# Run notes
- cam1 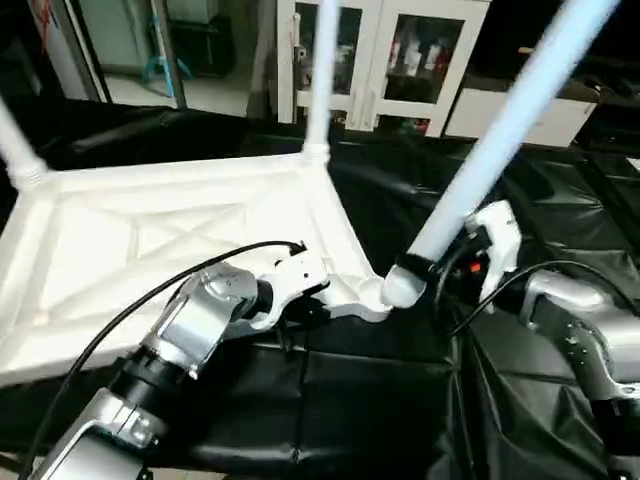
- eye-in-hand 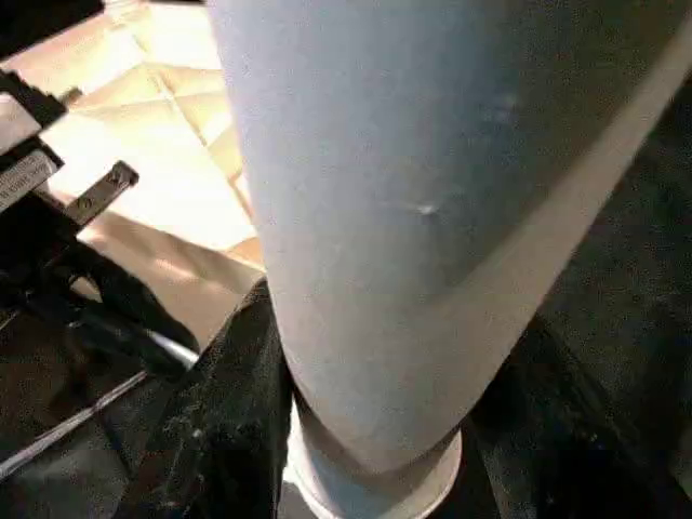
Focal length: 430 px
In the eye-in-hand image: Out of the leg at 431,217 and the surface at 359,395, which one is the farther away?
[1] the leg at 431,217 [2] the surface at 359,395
[2]
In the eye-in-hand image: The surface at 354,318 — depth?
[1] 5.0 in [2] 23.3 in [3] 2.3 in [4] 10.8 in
[3]
